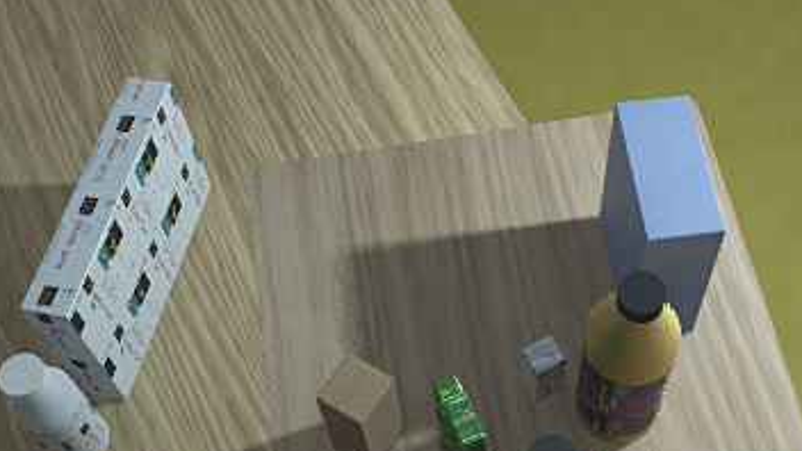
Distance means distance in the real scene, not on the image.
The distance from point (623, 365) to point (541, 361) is 98mm.
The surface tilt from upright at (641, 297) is 90°.
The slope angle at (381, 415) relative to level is 89°.
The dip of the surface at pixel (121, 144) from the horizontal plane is 0°.
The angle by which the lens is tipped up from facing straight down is 32°.
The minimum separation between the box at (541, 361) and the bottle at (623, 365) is 10mm.
